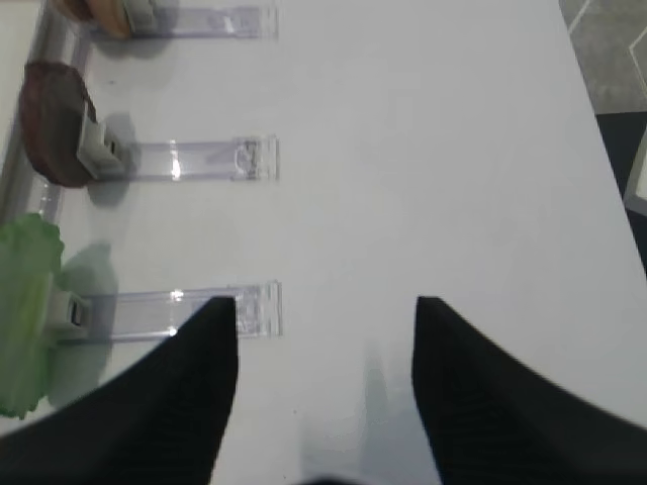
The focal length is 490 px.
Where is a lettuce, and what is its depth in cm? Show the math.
Pixel: (22, 304)
Opposite edges: (33, 213), (33, 409)
Size in the image = 409 - 213 = 196 px
Actual size ≈ 11.5 cm
Depth = focal length × actual size / size in the image = 490 × 11.5 / 196 = 28.8 cm
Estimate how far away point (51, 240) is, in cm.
31.6
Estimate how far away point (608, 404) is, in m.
0.33
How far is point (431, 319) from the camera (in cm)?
10.4
